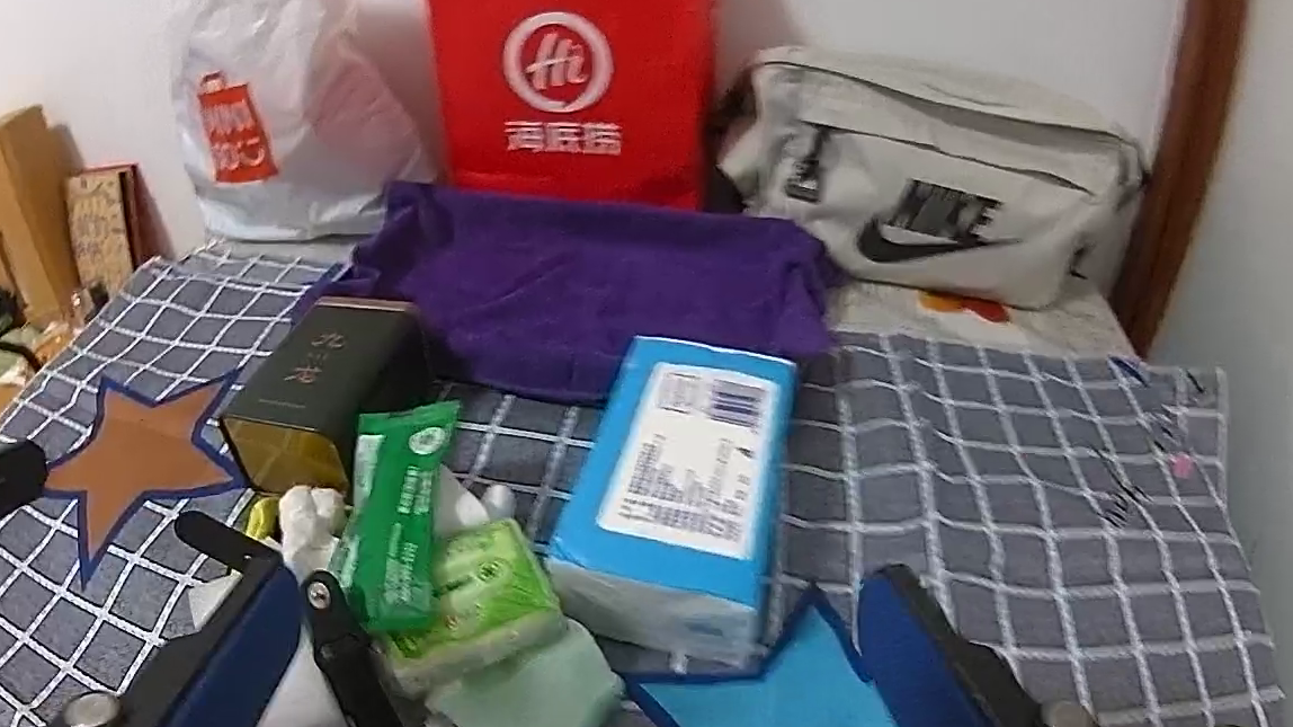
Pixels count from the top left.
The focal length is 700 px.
> Judging by the image, how wide do you think the blue tissue pack is, in metres?
around 0.088 m
> please estimate depth for the Nike bag near (945, 177)
In metres, please.
around 0.471 m
> What depth would a depth sensor at the camera report for the green packet near (382, 559), in metres?
around 0.275 m
